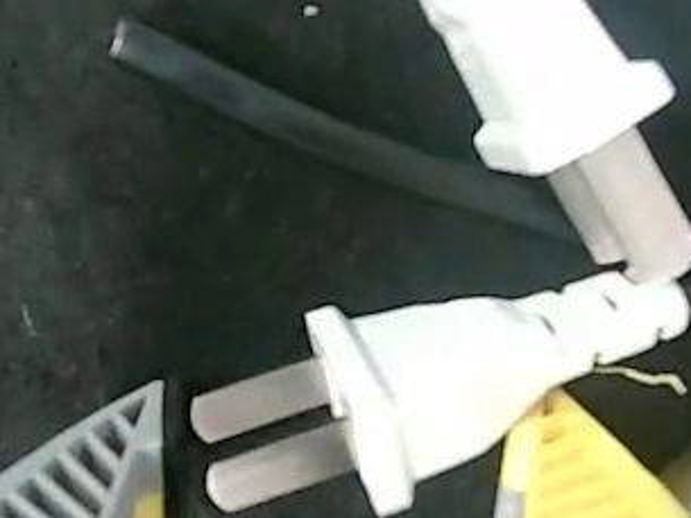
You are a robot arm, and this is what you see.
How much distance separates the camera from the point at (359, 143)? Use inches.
4.5
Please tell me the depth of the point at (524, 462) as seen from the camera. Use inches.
4.4
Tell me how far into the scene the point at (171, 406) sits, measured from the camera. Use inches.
4.7
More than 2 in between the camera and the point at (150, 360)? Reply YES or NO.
YES
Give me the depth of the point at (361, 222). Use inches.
4.7
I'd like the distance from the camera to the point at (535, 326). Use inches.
4.2
